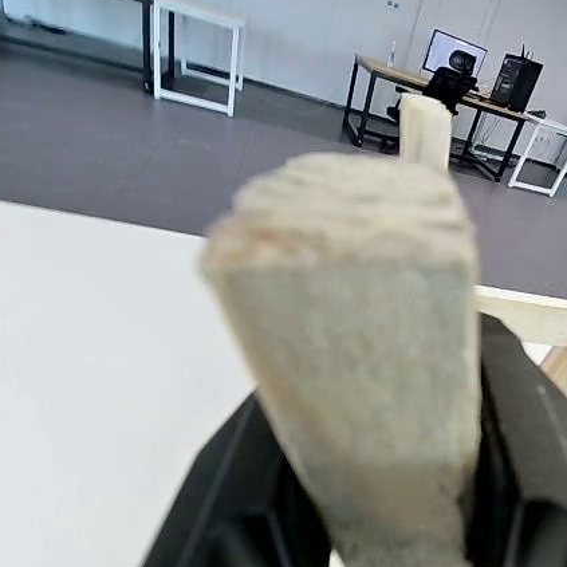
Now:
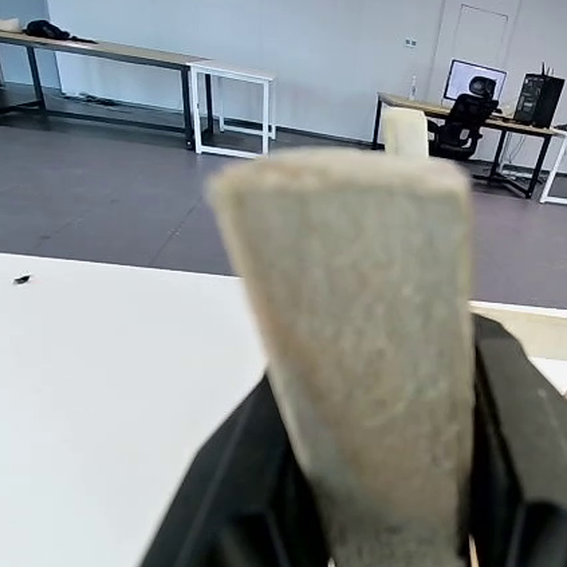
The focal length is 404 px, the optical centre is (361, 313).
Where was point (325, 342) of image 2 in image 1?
moved
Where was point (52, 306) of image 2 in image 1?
[13, 257]
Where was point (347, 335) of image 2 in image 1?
moved
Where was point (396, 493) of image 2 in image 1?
moved
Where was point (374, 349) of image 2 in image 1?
moved
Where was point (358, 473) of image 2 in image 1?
moved
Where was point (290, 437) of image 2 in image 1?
on the gripper
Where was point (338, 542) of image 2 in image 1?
on the gripper
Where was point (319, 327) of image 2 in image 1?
moved
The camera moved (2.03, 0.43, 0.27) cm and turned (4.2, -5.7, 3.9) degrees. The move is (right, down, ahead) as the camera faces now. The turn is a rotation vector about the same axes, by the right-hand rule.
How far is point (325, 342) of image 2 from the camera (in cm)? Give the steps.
Same point in image 1: it moved, so can't triangulate
Depth ≈ 5.5 cm
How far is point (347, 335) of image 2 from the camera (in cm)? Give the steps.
Same point in image 1: it moved, so can't triangulate
Depth ≈ 5.5 cm
